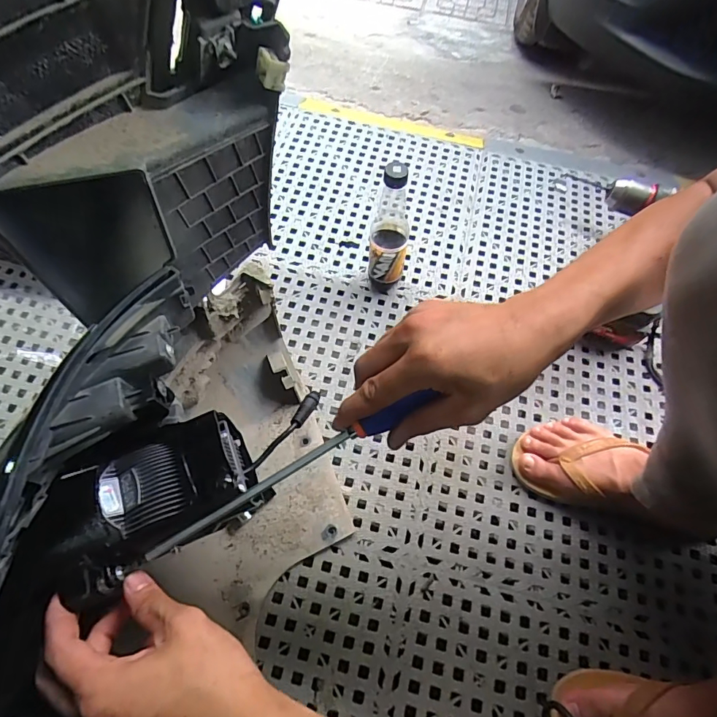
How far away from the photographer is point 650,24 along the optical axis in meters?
0.770

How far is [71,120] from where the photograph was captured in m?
0.257

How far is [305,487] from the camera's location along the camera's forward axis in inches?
22.53

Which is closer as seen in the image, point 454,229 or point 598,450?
point 598,450

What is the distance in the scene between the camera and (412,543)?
555 mm

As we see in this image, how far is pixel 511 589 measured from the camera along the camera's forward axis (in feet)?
1.759

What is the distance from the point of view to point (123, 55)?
0.827 feet

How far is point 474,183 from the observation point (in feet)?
2.803

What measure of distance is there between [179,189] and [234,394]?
32.0 cm

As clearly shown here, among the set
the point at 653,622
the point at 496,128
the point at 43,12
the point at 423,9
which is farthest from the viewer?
the point at 423,9

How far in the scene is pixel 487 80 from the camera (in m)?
1.166

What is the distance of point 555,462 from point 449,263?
364 mm

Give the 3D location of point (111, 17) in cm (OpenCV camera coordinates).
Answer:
(-12.9, -17.8, 23.6)

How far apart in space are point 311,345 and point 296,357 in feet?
0.100

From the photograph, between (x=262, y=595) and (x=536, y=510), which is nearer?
(x=262, y=595)

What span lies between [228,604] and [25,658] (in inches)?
8.87

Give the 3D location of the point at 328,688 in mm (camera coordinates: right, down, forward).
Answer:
(-32, 353, 483)

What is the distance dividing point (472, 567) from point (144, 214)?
51.1 cm

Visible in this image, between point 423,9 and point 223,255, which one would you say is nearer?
point 223,255

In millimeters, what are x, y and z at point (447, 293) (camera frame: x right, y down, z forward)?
(147, -107, 742)

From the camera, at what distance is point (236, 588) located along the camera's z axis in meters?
0.517

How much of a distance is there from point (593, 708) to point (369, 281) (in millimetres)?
600

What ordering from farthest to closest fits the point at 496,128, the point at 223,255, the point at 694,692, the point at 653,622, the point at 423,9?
the point at 423,9 > the point at 496,128 > the point at 653,622 > the point at 694,692 > the point at 223,255
